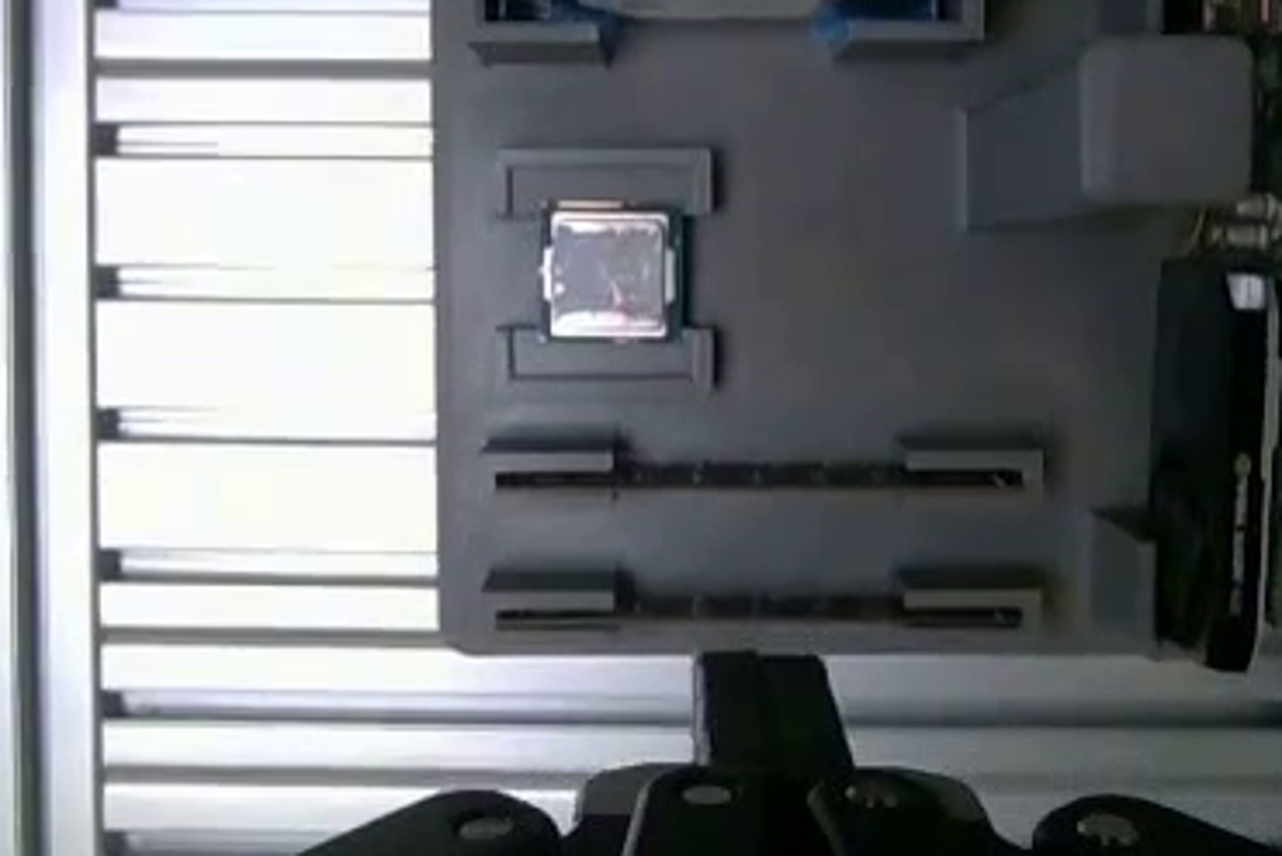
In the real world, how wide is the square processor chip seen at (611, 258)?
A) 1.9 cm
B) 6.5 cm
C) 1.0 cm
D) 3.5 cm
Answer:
D) 3.5 cm
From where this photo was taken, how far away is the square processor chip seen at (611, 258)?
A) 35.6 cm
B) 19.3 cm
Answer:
A) 35.6 cm
